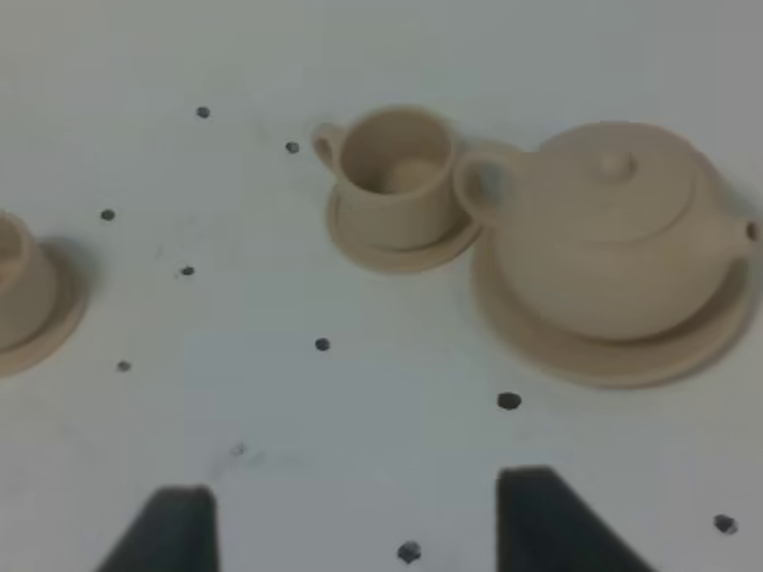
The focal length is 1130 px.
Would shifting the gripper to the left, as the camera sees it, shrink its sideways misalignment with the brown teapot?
no

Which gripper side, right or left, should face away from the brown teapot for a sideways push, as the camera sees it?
left

